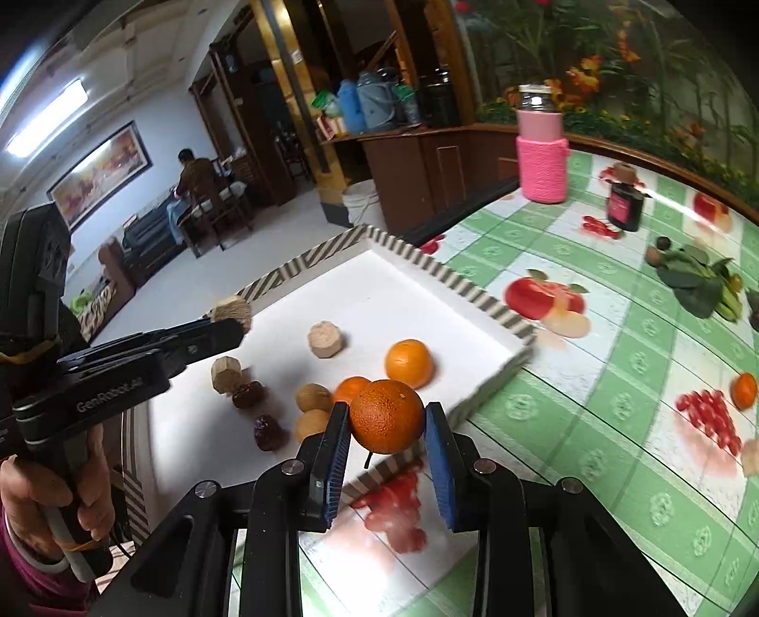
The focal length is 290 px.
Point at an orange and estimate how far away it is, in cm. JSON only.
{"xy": [386, 416], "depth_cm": 10.6}
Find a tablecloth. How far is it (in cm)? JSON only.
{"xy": [616, 427], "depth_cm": 14.6}
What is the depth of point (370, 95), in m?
1.08
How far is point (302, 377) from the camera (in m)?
0.23
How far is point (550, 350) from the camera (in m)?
0.20
